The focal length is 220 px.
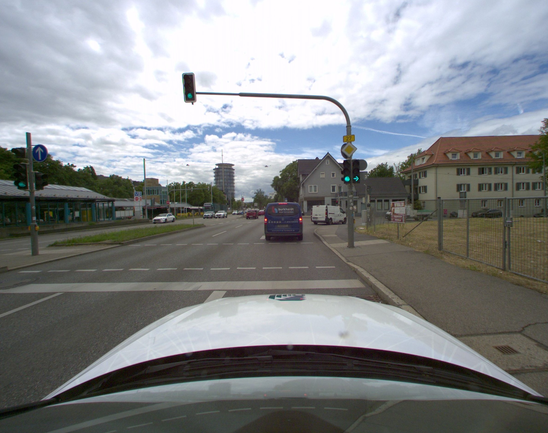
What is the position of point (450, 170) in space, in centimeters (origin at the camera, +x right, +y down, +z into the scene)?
(3137, -805, 3770)

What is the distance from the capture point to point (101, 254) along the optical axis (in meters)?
8.33

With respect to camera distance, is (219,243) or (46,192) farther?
(46,192)

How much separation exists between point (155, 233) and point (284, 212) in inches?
319

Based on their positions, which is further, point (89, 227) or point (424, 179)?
point (424, 179)

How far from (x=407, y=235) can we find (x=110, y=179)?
93.5 metres

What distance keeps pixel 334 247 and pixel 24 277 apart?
8728 millimetres

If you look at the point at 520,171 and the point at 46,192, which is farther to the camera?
the point at 520,171

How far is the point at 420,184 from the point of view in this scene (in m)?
42.3

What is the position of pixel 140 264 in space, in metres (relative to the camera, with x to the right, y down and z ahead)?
(-3.77, 1.35, 6.56)

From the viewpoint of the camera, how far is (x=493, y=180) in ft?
123

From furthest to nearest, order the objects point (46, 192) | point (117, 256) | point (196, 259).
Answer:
point (46, 192) → point (117, 256) → point (196, 259)

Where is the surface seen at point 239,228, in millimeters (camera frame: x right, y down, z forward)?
(-2773, 964, 18518)

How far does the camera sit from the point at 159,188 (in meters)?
65.7

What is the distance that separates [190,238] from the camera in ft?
40.9

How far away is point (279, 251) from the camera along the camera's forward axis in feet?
27.1

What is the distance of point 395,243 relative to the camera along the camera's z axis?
8176 millimetres

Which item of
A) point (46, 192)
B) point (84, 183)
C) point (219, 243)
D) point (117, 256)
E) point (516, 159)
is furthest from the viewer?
point (84, 183)

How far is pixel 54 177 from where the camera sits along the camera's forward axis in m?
53.1

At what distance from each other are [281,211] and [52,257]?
8221 mm

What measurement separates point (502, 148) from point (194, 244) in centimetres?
5404

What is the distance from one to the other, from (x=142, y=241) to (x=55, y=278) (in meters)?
6.24

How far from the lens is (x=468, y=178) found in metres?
37.7
